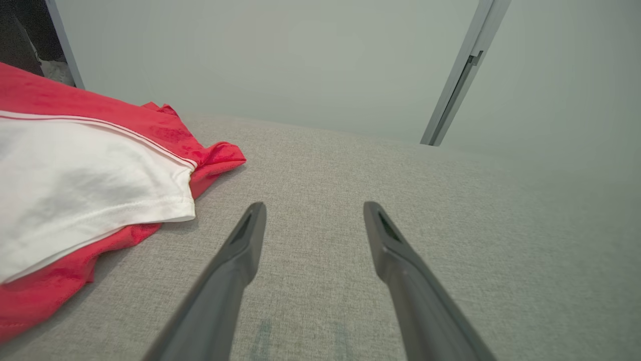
depth offset the spot at pixel (542, 80) relative to the spot at pixel (582, 298) - 401 mm
depth offset the spot at pixel (166, 118) relative to the spot at pixel (161, 204) - 68 mm
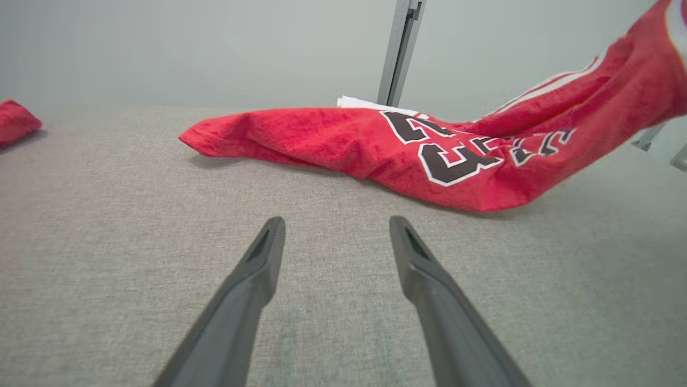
depth offset the spot at pixel (601, 181) relative to the spot at pixel (89, 196) - 127 mm
depth offset the spot at pixel (518, 321) relative to the spot at pixel (289, 348) - 27 mm
